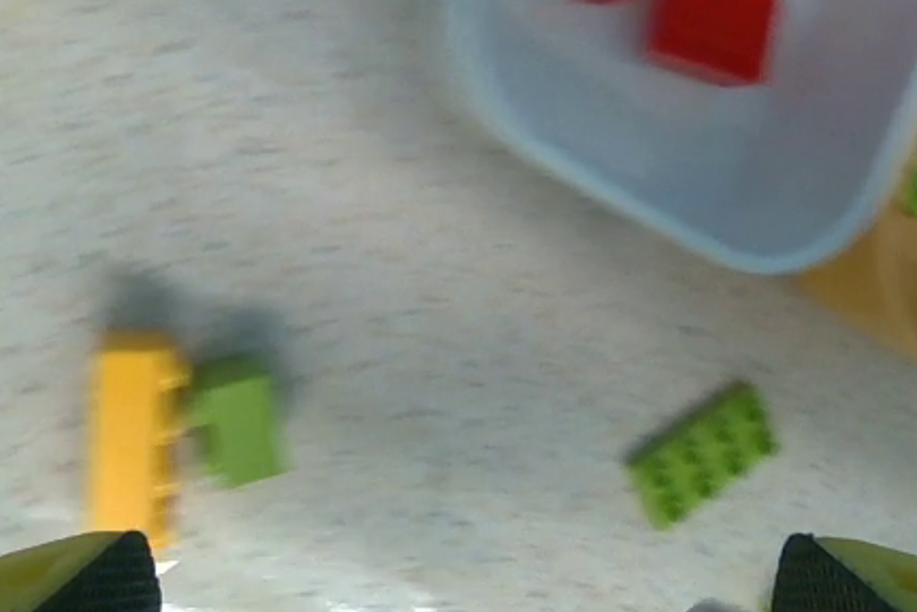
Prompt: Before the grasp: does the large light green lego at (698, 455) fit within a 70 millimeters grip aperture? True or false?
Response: true

